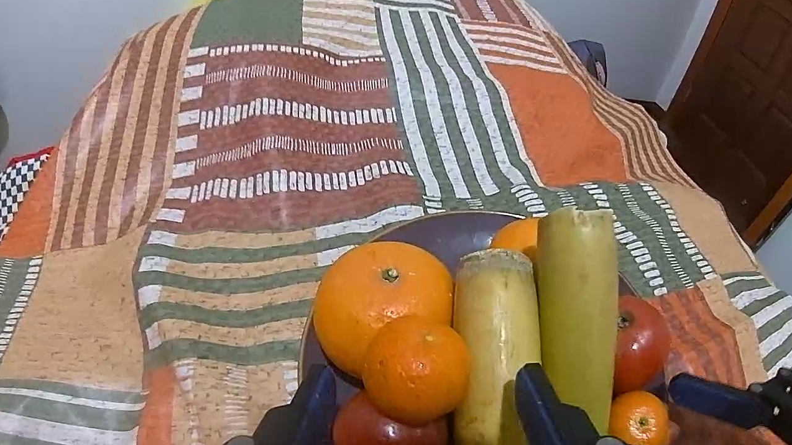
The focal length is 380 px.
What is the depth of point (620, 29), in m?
1.28
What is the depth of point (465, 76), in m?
0.34
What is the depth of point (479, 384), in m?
0.13
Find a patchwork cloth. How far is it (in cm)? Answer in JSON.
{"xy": [265, 130], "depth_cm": 25.5}
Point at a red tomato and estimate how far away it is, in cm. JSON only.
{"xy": [642, 332], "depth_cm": 15.6}
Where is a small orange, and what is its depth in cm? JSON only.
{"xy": [418, 362], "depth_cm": 11.9}
